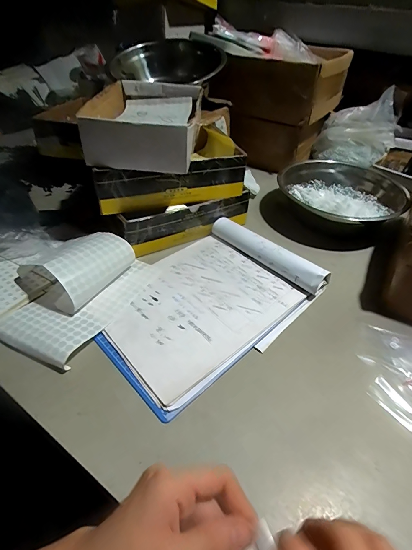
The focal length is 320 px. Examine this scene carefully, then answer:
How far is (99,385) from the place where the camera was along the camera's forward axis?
0.37 metres

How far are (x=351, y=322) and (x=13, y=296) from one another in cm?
48.4

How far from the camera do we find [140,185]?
484 mm

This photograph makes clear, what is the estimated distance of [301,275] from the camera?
0.48 meters

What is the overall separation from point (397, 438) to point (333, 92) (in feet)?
2.39

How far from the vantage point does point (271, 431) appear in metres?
0.36

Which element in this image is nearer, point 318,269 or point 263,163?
point 318,269

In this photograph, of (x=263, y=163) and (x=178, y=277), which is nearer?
(x=178, y=277)

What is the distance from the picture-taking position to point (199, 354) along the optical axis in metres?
0.40

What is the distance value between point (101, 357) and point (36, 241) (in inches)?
10.13

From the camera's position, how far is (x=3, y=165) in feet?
2.46

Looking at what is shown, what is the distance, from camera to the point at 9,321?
40.9cm

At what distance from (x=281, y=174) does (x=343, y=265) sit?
9.02 inches

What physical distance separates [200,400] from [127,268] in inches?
9.31

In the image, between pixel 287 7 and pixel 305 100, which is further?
pixel 287 7

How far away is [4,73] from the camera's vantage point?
113.2cm

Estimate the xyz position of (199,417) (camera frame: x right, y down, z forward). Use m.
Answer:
(-0.008, 0.160, 0.357)

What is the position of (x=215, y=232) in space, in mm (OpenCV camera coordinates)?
(17, -77, 578)

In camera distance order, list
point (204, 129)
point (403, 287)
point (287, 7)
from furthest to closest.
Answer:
point (287, 7) > point (204, 129) > point (403, 287)

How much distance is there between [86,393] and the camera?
363mm

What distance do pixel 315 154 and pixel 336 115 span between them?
0.10 metres

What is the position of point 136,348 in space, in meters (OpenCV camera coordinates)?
(-0.089, 0.094, 0.408)

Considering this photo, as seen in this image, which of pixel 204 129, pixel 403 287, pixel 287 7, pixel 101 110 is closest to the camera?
pixel 403 287
